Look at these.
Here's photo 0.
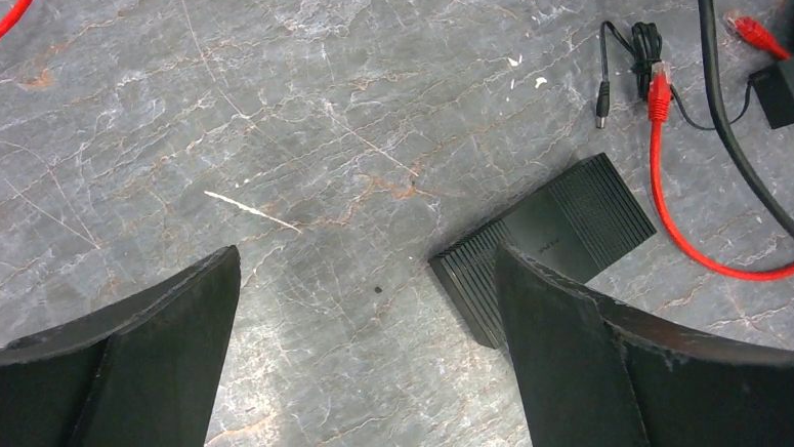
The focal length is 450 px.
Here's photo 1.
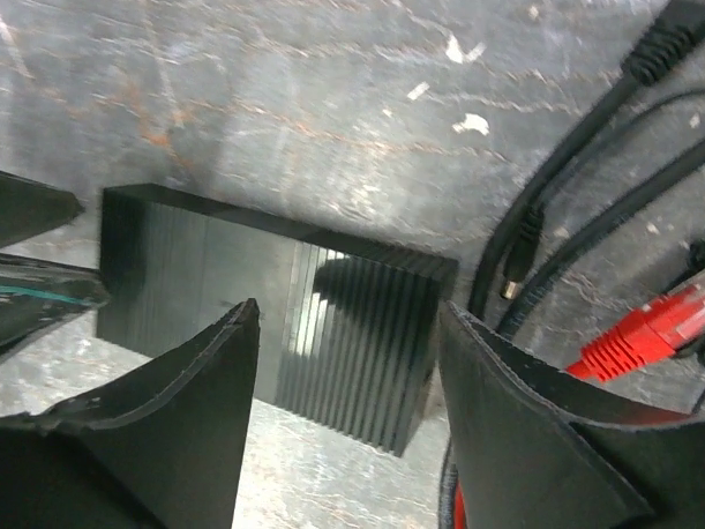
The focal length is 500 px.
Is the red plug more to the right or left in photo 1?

right

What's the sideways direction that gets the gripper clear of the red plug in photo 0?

left

